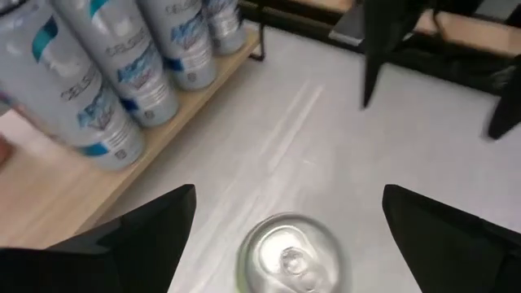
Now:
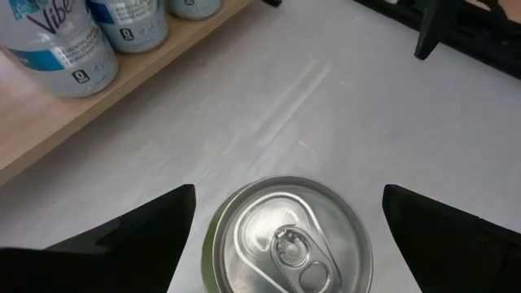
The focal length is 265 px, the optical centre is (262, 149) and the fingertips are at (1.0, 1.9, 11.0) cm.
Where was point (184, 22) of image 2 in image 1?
[191, 94]
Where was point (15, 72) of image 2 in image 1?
[67, 158]
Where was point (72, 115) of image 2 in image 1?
[115, 184]
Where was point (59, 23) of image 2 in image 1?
[107, 123]
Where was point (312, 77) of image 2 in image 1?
[303, 103]
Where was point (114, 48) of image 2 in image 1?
[140, 126]
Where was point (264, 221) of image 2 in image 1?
[271, 245]
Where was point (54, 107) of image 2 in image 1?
[101, 180]
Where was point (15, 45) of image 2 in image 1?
[78, 143]
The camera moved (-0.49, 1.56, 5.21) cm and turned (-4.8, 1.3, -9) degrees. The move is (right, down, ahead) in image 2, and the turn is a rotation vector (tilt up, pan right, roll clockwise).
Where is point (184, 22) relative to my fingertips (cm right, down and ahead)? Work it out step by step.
In image 1: (191, 94)
Lens distortion: small
With the camera's turn undone = (191, 94) rotated by (4.8, -1.3, 9) degrees = (194, 59)
Disparity in y = 59 - 22 = 37 px
Pixels from centre = 59 - 149 = -90 px
Depth = (focal length * move down - pixels from centre * move ahead) / disparity = (265 * 1.56 - (-90) * 5.21) / 37 = (413.4 - (-468.9)) / 37 = 882.3 / 37 = 23.8 cm
Right of the camera = (x - centre x) * depth / focal length = (184 - 262) * 23.8 / 265 = -7.0 cm
Down from the camera = (y - centre y) * depth / focal length = (22 - 149) * 23.8 / 265 = -11.4 cm
Offset = (right, down, depth) - fingertips = (-7.0, -11.4, 23.8) - (1.0, 1.9, 11.0) = (-8.0, -13.3, 12.8) cm
Between the fingers? no
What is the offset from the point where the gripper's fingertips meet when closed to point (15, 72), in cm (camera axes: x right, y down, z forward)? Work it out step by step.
In image 1: (67, 158)
Lens distortion: small
With the camera's turn undone = (67, 158) rotated by (4.8, -1.3, 9) degrees = (59, 104)
Disparity in x = 59 - 15 = 44 px
Pixels from centre = 59 - 262 = -203 px
Depth = (focal length * move right - pixels from centre * move ahead) / disparity = (265 * (-0.49) - (-203) * 5.21) / 44 = (-129.85 - (-1057.63)) / 44 = 927.78 / 44 = 21.1 cm
Right of the camera: about -20.0 cm
Down from the camera: about -6.2 cm
Offset = (right, down, depth) - fingertips = (-20.0, -6.2, 21.1) - (1.0, 1.9, 11.0) = (-21.0, -8.1, 10.1) cm
Between the fingers? no
